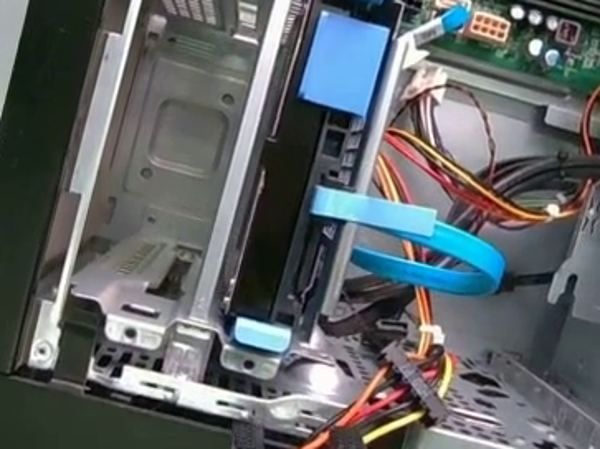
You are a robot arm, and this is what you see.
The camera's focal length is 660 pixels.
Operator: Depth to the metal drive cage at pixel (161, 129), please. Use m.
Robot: 0.34
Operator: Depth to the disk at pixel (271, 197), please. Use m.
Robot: 0.20
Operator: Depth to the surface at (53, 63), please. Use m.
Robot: 0.17
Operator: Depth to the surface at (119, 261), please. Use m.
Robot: 0.26
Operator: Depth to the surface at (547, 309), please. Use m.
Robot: 0.37
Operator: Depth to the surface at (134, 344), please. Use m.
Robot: 0.19
